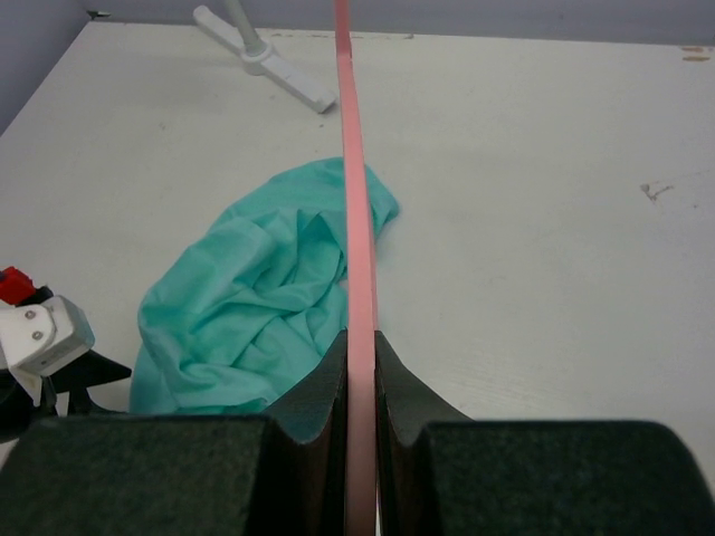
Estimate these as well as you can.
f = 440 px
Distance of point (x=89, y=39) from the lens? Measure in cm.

It's about 83.9 cm away.

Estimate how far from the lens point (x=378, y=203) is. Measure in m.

Maybe 0.549 m.

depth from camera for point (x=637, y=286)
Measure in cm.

The depth is 46.9 cm.

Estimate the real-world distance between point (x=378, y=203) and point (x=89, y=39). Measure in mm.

721 mm or so.

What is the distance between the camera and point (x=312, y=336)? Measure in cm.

It's about 45.4 cm away.

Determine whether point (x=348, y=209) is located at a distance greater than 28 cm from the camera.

Nope.

